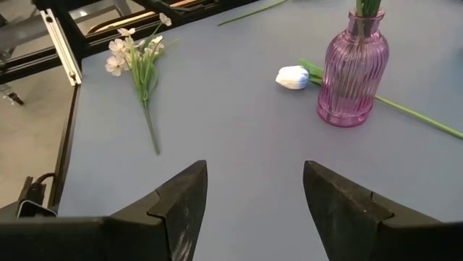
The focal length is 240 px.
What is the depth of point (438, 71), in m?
0.323
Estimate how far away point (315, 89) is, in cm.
33.6
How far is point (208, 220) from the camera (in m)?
0.238
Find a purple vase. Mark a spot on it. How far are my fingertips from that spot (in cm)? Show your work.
Where the fingertips would meet: at (257, 171), depth: about 10.9 cm
Purple vase: at (357, 51), depth: about 22.4 cm
Ahead = object depth - fingertip depth = 22.4 - 10.9 = 11.5 cm
Right of the fingertips: about 10.7 cm
Down from the fingertips: about -9.5 cm
Distance = sqrt(ahead^2 + right^2 + down^2) = sqrt(11.5^2 + 10.7^2 + (-9.5)^2) = 18.4 cm
